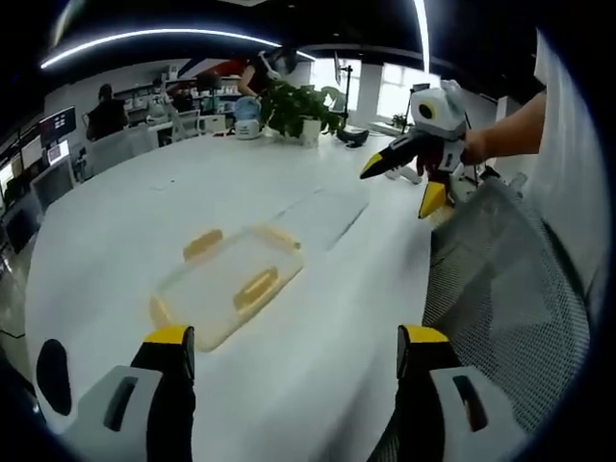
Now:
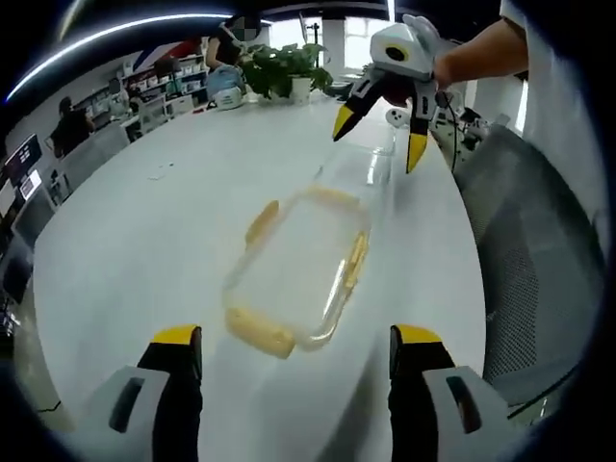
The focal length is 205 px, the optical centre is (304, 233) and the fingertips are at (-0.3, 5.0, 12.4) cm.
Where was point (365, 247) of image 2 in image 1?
[276, 284]
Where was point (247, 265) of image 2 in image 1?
[180, 276]
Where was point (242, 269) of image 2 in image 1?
[174, 278]
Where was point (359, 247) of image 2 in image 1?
[261, 282]
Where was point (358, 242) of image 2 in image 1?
[262, 277]
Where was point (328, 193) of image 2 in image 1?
[274, 233]
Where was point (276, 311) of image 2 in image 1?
[186, 317]
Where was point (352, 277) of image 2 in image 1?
[251, 307]
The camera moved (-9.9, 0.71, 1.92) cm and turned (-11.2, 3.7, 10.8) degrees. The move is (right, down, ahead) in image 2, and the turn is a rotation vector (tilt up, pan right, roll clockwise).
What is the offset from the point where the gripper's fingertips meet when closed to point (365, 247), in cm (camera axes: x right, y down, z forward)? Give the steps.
Same point in image 1: (276, 284)
Lens distortion: small
Without the rotation = (276, 284) rotated by (11.2, -3.7, -10.8) degrees = (270, 249)
Disparity in x = 270 - 365 = -95 px
Pixels from centre = 270 - 304 = -34 px
Depth = (focal length * move right - pixels from centre * move ahead) / disparity = (205 * (-9.9) - (-34) * 1.92) / (-95) = (-2029.5 - (-65.28)) / (-95) = -1964.22 / (-95) = 20.7 cm
Right of the camera: about 6.3 cm
Down from the camera: about 1.5 cm
From the fingertips = (right, down, depth) - fingertips = (6.3, 1.5, 20.7) - (-0.3, 5.0, 12.4) = (6.6, -3.5, 8.3) cm
Would the fingertips close on that exact spot? no
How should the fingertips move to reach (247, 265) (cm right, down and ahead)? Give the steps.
Same point in image 1: (180, 276)
Lens distortion: too large to triangulate
Depth by eye: about 20.1 cm
Right of the camera: about -5.8 cm
Down from the camera: about 3.3 cm
From the fingertips = (right, down, depth) - fingertips = (-5.8, 3.3, 20.1) - (-0.3, 5.0, 12.4) = (-5.5, -1.7, 7.7) cm
Would the fingertips close on that exact spot? no
